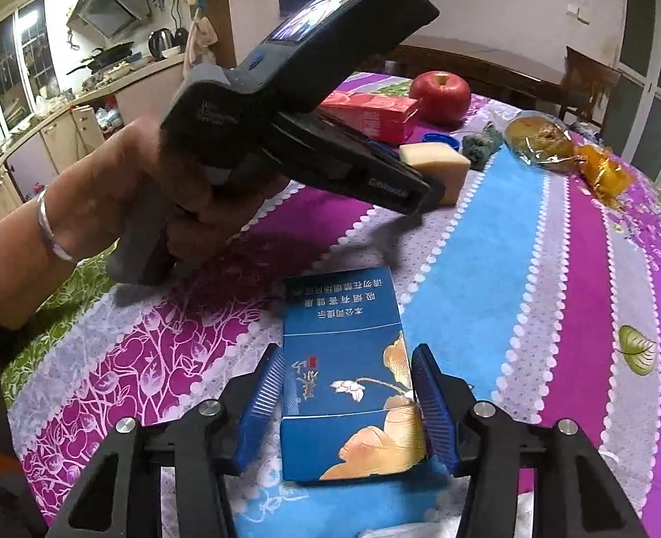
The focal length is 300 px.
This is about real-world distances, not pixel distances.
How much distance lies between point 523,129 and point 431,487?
364 mm

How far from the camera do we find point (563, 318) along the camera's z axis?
0.456 feet

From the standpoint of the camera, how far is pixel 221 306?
0.534ft

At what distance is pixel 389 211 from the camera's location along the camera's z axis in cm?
21.1

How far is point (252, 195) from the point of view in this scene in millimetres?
143

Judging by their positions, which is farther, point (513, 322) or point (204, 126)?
point (513, 322)

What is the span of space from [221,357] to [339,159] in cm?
10.9

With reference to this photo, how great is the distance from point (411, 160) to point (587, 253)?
0.528 ft

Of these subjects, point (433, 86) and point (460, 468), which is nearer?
point (460, 468)

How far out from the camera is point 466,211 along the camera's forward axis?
20.9cm

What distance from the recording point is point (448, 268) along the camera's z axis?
172 millimetres

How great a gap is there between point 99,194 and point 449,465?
0.607 feet

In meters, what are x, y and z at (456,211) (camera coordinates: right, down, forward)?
(0.094, -0.043, 0.209)

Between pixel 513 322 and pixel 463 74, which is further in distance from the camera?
pixel 463 74

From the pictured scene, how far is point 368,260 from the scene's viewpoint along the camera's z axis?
0.180 metres

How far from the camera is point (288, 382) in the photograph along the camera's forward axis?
121 mm

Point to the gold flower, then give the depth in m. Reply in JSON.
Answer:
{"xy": [349, 381], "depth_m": 0.118}

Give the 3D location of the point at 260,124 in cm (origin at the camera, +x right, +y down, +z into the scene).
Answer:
(-2.6, -5.3, 9.9)
